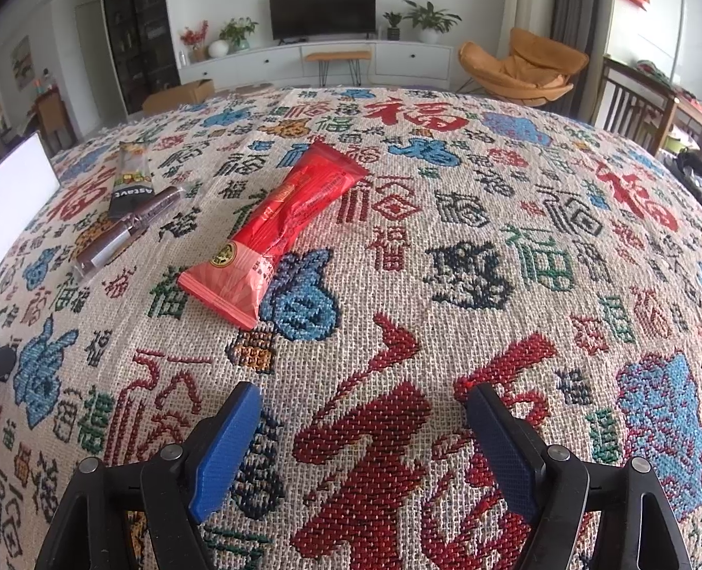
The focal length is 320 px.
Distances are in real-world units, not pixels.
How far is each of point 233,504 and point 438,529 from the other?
0.07 meters

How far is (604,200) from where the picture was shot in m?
0.21

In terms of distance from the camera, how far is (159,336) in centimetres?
13.7

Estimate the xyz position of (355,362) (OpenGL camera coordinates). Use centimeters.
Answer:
(0.2, -3.1, -12.7)

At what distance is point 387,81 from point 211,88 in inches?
59.05

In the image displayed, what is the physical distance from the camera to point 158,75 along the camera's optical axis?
216.1cm

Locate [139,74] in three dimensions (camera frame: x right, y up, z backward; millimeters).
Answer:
(-2108, 2134, -2111)

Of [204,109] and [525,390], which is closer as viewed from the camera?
[525,390]

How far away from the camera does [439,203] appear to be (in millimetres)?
198

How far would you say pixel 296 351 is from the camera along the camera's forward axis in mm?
131

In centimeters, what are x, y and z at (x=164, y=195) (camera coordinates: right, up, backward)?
(-13.7, 6.8, -20.0)

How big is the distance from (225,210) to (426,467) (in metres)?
0.19

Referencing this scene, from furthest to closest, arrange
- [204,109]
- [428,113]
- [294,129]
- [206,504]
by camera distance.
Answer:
[204,109], [428,113], [294,129], [206,504]

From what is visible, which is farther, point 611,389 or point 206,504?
point 611,389

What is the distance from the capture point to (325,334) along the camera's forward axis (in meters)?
0.14

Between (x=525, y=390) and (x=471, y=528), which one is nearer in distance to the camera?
(x=471, y=528)

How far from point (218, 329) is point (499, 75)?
1.79 meters

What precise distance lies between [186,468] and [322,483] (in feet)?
0.17

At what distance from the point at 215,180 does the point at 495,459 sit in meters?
0.26

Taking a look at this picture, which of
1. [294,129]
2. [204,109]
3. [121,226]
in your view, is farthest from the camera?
[204,109]

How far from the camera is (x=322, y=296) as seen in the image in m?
0.15

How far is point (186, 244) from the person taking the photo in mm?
182

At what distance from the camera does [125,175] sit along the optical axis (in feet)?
0.76
